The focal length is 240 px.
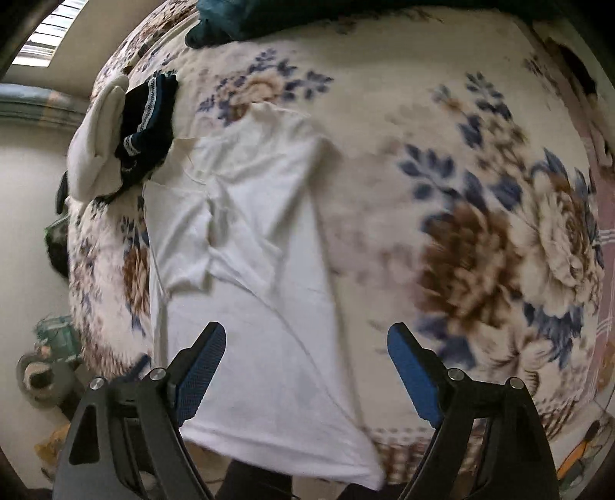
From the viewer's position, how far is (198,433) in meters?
0.33

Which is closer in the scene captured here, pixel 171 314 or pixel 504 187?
pixel 504 187

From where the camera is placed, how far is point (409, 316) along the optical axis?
0.681 feet

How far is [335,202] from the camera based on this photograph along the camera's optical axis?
256 mm

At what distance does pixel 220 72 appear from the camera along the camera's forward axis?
33.6 centimetres

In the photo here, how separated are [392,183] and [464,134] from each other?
0.10 metres

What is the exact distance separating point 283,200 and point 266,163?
0.212 feet

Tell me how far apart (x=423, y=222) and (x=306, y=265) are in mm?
135

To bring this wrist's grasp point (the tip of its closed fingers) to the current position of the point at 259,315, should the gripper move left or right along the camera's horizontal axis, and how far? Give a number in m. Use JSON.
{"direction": "left", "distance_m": 0.067}

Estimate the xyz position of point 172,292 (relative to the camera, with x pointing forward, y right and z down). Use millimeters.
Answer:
(395, -254, 59)

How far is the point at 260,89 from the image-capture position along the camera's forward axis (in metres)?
0.30

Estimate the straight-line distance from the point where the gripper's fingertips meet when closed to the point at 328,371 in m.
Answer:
0.13

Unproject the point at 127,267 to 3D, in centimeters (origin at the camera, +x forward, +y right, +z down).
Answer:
(45.1, -43.2, 1.5)

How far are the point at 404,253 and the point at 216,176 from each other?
1.007 ft

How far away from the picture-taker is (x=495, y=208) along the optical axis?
0.17m

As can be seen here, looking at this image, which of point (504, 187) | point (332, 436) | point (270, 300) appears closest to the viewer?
point (504, 187)

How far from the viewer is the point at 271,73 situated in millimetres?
288

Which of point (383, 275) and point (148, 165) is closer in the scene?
point (383, 275)

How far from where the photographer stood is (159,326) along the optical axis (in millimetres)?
405

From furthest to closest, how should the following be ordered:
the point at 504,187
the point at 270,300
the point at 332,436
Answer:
1. the point at 270,300
2. the point at 332,436
3. the point at 504,187

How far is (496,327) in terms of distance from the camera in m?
0.17

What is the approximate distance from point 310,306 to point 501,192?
24.0cm

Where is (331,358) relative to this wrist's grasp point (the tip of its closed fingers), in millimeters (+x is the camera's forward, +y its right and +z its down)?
(104, 25, 65)

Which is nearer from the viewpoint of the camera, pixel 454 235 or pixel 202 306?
pixel 454 235

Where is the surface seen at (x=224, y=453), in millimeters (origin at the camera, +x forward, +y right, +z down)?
(301, -146, 344)

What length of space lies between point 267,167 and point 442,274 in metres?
0.26

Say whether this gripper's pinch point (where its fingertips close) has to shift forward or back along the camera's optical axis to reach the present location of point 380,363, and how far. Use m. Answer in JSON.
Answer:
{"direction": "forward", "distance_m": 0.086}
